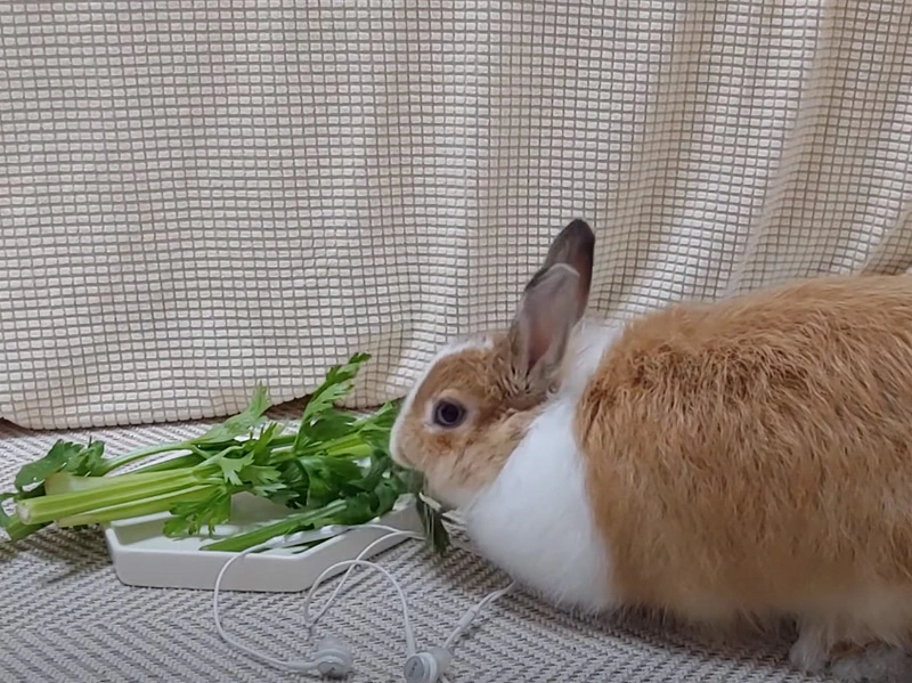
Input: Which has the larger depth value, point (x=110, y=331) or the white plastic tray?
Output: Point (x=110, y=331).
Input: How far back from the lens is the pale green celery stalk @ (x=149, y=485)? A rough figure will do.
Output: 0.79 metres.
Input: Estimate the distance from the camera to point (x=426, y=99). A rough figure will do.
Output: 0.87 metres.
Input: depth of point (x=203, y=499)
A rough figure will do.
Output: 0.78 metres.
Input: what depth is point (x=401, y=131) at
A rough figure will do.
Output: 0.88 metres.
